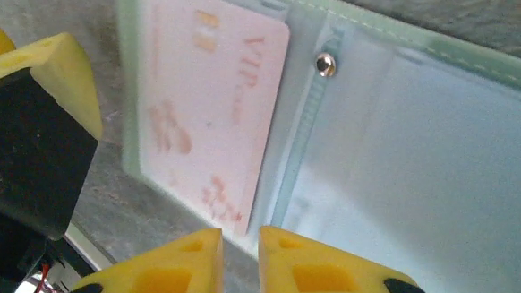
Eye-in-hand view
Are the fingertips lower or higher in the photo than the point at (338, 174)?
lower

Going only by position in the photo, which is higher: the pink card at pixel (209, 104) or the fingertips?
the pink card at pixel (209, 104)

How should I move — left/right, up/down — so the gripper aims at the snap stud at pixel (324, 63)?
right by 23 mm, up by 42 mm

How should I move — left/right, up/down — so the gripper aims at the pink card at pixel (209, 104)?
left by 11 mm, up by 18 mm

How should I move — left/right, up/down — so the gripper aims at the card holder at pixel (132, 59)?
left by 45 mm, up by 27 mm

